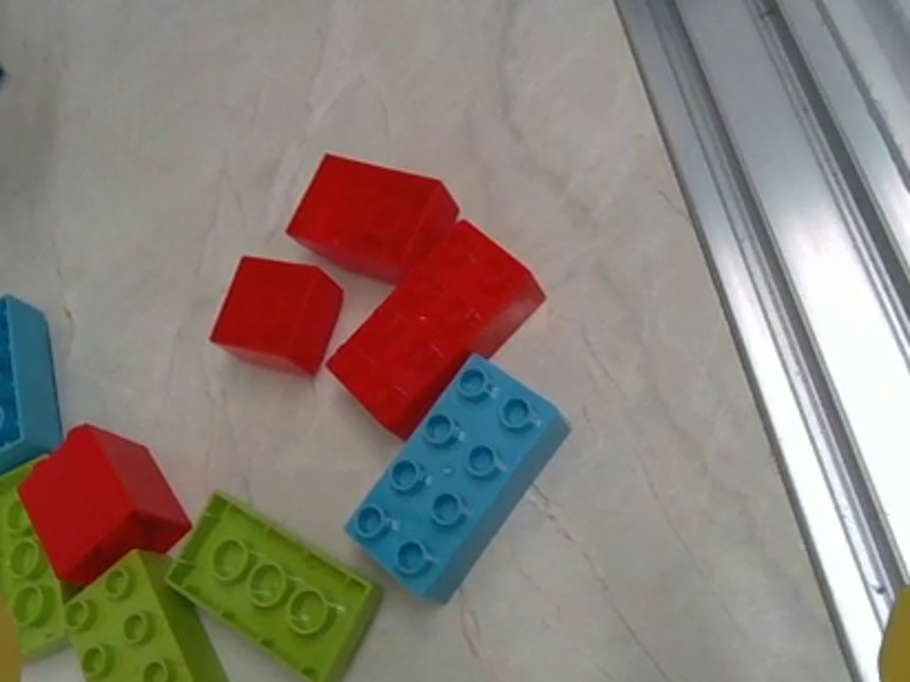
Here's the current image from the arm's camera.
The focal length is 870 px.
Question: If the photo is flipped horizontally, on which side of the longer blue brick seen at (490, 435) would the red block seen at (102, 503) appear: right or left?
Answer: right

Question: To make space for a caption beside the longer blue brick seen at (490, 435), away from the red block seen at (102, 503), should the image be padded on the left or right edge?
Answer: right

